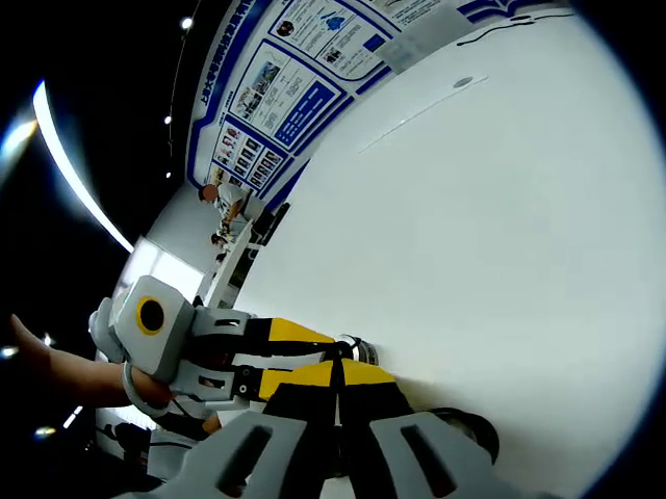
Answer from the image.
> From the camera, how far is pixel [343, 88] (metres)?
approx. 1.710 m
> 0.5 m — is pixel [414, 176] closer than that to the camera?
yes
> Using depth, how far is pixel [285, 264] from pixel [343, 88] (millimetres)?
approx. 2130 mm
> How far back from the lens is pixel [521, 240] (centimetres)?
approx. 9.4 cm
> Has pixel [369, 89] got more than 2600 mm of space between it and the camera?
no
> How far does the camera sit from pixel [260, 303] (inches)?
approx. 15.8 in
